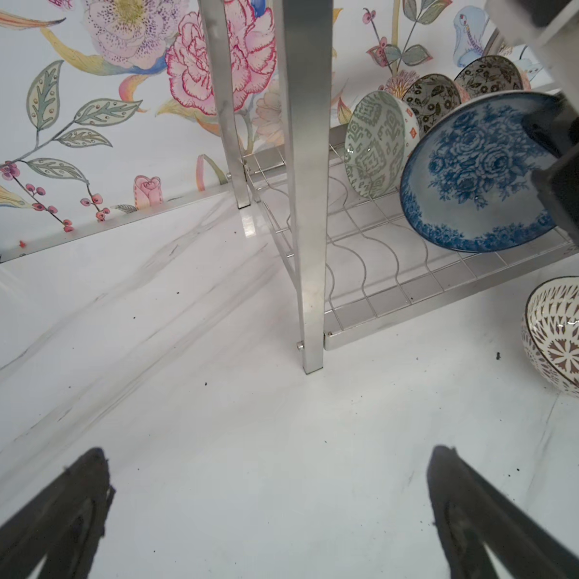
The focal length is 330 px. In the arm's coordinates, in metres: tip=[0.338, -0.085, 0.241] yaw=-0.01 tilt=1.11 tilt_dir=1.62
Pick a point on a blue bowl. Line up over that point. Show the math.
Blue bowl: at (472, 174)
Going straight down, the gripper lands at: (299, 516)
Gap right in the picture ~ 0.163 m
Gap up in the picture ~ 0.211 m
Picture right, in the arm's axes = (cos(yaw), sin(yaw)) = (cos(-0.01), sin(-0.01)) = (1.000, -0.010)
Picture up, in the arm's axes = (-sin(yaw), cos(yaw)) = (0.010, 1.000)
Move = gap right * picture right + gap up * picture up = 0.163 * (1.000, -0.010) + 0.211 * (0.010, 1.000) = (0.165, 0.209) m
Target = tip + move = (0.338, -0.085) + (0.165, 0.209) = (0.503, 0.124) m
Distance to move = sqrt(0.165**2 + 0.209**2) = 0.266 m
Already lined up (within 0.02 m)? 0.266 >= 0.02, so no
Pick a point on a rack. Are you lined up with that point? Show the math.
Rack: at (303, 201)
Going straight down, the gripper lands at: (299, 516)
Gap right in the picture ~ 0.019 m
Gap up in the picture ~ 0.120 m
Picture right, in the arm's axes = (cos(yaw), sin(yaw)) = (cos(-0.01), sin(-0.01)) = (1.000, -0.010)
Picture up, in the arm's axes = (-sin(yaw), cos(yaw)) = (0.010, 1.000)
Move = gap right * picture right + gap up * picture up = 0.019 * (1.000, -0.010) + 0.120 * (0.010, 1.000) = (0.020, 0.120) m
Target = tip + move = (0.338, -0.085) + (0.020, 0.120) = (0.358, 0.035) m
Distance to move = sqrt(0.020**2 + 0.120**2) = 0.122 m
Lined up (within 0.02 m)? 0.122 >= 0.02, so no
